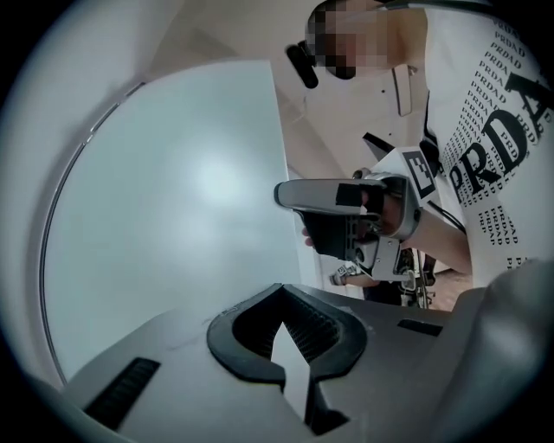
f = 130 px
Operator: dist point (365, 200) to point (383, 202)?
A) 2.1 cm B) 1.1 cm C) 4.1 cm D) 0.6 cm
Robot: A
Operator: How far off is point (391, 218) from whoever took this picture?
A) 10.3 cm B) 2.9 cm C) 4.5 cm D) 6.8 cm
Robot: A
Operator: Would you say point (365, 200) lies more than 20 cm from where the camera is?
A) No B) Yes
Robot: A
